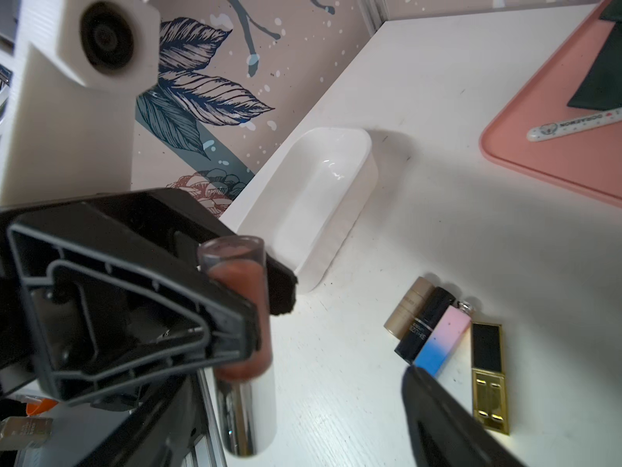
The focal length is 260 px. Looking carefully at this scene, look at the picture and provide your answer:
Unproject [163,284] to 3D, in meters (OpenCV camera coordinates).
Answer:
(-0.045, 0.014, 0.077)

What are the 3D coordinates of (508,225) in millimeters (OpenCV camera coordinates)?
(201, -8, 280)

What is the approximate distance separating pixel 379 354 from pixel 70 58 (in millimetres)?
311

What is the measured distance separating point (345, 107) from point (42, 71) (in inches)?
19.80

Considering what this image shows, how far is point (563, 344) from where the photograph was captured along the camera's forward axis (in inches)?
8.73

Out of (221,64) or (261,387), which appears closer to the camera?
(261,387)

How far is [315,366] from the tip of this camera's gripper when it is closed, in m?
0.246

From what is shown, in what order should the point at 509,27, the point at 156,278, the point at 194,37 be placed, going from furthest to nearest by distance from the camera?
the point at 194,37
the point at 509,27
the point at 156,278

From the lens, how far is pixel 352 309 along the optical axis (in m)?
0.328

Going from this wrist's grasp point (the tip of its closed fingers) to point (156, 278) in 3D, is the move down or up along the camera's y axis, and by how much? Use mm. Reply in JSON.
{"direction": "up", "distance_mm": 38}

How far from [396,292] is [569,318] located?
13.9 cm

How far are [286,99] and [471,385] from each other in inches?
24.00

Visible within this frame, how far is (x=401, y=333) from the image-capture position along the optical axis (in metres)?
0.273

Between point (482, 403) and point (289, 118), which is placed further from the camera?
point (289, 118)

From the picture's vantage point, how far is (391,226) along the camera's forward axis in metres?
0.351

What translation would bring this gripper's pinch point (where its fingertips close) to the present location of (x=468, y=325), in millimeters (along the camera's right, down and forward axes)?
(145, 27, 148)

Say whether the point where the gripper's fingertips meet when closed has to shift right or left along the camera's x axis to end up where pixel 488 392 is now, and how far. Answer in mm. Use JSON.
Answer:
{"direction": "right", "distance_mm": 144}

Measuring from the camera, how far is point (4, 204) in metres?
0.088

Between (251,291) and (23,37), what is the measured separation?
0.102 meters

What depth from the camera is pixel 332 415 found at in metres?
0.286

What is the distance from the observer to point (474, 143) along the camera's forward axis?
0.342m

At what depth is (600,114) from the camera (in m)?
0.268

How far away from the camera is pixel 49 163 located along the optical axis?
3.68 inches

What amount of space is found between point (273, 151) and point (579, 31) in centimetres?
53.8

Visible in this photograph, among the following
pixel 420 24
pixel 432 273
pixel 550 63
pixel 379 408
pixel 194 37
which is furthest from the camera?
pixel 420 24

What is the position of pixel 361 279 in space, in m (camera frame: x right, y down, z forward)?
(0.064, 0.054, 0.338)

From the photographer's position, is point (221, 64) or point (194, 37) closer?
point (194, 37)
